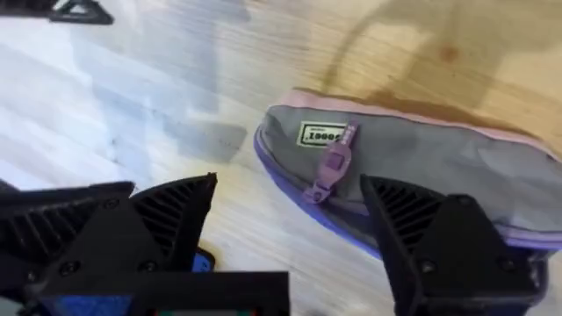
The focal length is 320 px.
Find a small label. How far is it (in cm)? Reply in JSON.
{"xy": [319, 132], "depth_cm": 24.0}
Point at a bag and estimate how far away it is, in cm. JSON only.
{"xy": [490, 163], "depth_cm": 20.6}
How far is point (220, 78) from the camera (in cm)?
31.3
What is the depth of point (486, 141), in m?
0.212
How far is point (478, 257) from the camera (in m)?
0.113
